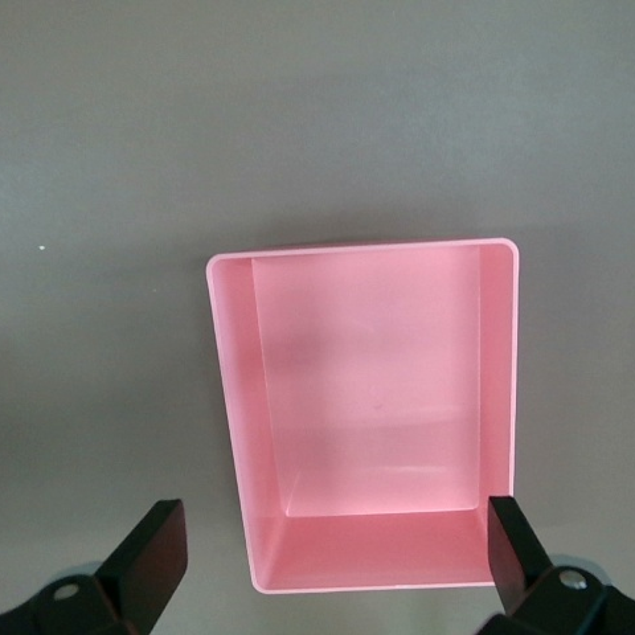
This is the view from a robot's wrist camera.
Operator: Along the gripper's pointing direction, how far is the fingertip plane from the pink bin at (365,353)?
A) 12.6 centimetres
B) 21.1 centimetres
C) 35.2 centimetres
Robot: C) 35.2 centimetres
